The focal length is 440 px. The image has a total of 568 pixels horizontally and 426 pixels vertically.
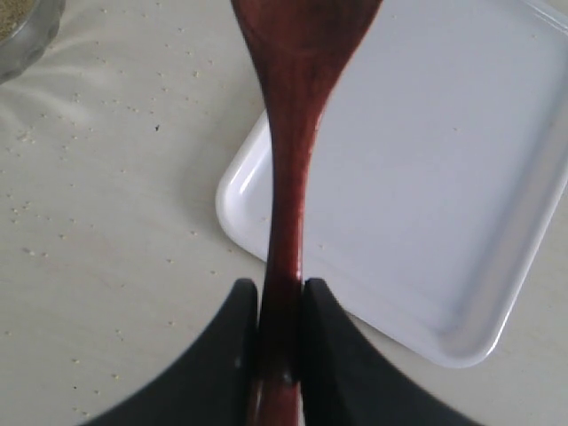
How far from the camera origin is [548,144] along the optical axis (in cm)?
31.2

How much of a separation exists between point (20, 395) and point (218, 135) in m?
0.19

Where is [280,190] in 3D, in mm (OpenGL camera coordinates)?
(0, 1, -103)

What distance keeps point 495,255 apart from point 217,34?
24.0cm

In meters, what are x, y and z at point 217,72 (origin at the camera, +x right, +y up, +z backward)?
(-0.044, 0.083, -0.298)

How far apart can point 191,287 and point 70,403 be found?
91mm

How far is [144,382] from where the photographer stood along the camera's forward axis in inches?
10.12

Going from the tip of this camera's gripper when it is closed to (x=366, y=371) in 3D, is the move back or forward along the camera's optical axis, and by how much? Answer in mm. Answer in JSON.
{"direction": "back", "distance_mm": 43}

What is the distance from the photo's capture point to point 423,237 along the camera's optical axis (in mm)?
291

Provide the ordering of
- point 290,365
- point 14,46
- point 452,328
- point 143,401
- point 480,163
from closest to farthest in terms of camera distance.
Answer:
point 143,401 < point 290,365 < point 14,46 < point 452,328 < point 480,163

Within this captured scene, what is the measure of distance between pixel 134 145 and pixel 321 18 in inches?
8.09

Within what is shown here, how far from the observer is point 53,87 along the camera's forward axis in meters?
0.28

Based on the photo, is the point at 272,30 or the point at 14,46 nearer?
the point at 272,30

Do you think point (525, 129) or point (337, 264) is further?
point (525, 129)

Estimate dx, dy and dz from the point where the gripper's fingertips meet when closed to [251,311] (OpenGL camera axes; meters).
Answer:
(-0.006, 0.006, 0.023)

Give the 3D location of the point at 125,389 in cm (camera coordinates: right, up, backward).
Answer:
(-9.0, -11.3, -25.5)

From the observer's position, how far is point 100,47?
11.51 inches

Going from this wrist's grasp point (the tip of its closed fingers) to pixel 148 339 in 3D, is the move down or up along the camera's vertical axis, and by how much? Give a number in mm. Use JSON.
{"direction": "down", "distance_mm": 54}

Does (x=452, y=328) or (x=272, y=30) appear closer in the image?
(x=272, y=30)

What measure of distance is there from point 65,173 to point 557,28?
36.1cm

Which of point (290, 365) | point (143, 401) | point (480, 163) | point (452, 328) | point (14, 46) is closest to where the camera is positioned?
point (143, 401)

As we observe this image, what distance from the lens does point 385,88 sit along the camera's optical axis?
1.011ft

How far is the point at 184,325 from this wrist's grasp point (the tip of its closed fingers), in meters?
0.16

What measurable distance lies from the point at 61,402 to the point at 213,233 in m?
0.13

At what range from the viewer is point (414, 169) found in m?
0.30

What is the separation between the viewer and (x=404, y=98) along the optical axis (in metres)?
0.31

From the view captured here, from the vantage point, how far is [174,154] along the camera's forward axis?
0.932 feet
